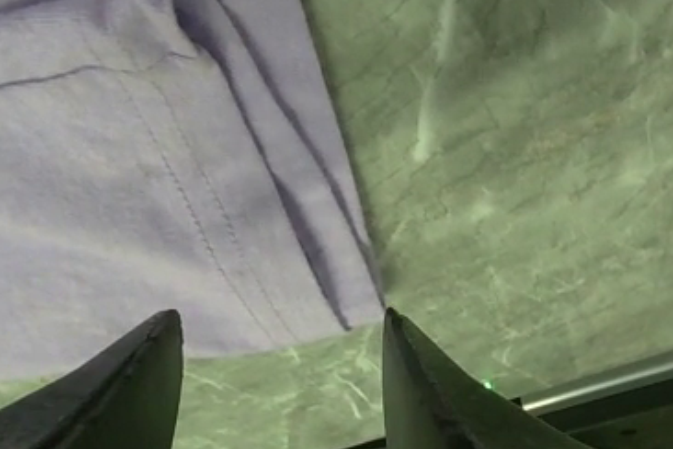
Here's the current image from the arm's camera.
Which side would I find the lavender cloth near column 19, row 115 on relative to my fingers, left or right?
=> left
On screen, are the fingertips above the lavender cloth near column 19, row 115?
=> no
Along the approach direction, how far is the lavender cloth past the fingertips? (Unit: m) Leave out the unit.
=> 0.035
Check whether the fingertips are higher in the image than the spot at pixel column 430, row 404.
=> yes
